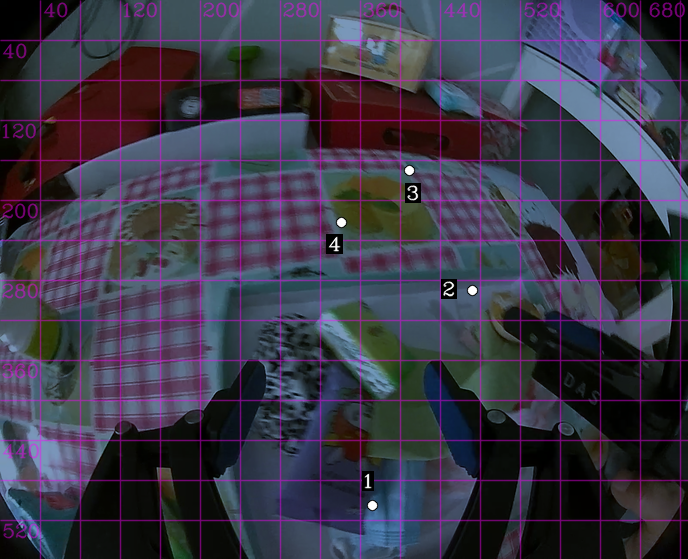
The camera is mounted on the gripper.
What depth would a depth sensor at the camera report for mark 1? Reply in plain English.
The depth is 12.2cm.
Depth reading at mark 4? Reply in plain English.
Mark 4 sits about 25.2cm away.
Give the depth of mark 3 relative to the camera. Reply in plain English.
Mark 3 sits about 31.4cm away.
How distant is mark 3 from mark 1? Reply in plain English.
It comes to 35.7cm.
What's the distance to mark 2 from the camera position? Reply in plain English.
23.9cm.
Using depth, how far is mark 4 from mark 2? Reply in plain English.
It's about 14.6cm.
